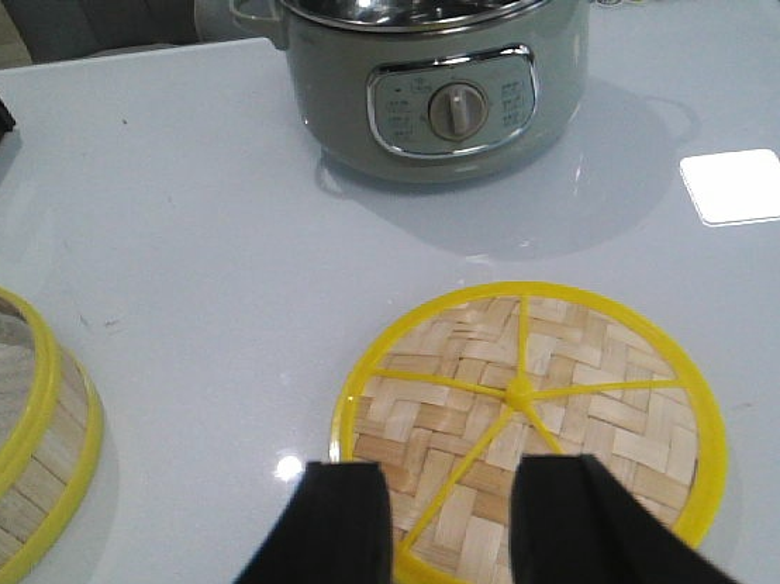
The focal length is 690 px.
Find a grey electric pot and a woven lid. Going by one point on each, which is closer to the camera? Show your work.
Grey electric pot: at (420, 90), depth ≈ 47.1 cm
Woven lid: at (492, 373), depth ≈ 40.1 cm
Compare the depths: 40.1 < 47.1
Closer: woven lid
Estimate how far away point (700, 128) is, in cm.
58.5
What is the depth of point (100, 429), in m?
0.434
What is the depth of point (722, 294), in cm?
46.8
